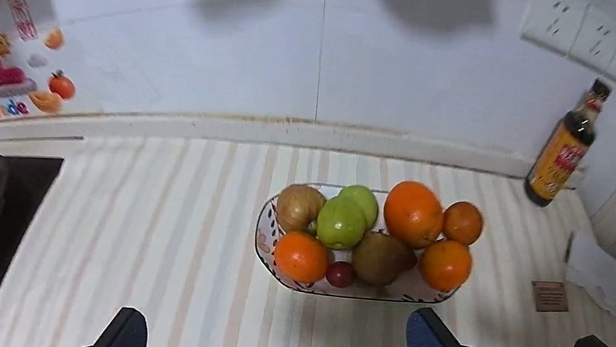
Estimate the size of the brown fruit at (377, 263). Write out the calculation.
Actual size ~ 6.0 cm
Edges: (362, 282), (398, 241)
Size in the image = sqrt((398 - 362)**2 + (282 - 241)**2) = 55 px
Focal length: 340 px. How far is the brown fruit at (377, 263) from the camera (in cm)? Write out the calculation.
Depth = focal length * actual size / size in the image = 340 * 6.0 / 55 = 37.1 cm
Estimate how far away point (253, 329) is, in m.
0.37
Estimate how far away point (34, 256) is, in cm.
41.7
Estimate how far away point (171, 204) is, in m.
0.47
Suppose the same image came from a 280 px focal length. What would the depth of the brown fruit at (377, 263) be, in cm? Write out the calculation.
Depth = focal length * actual size / size in the image = 280 * 6.0 / 55 = 30.5 cm
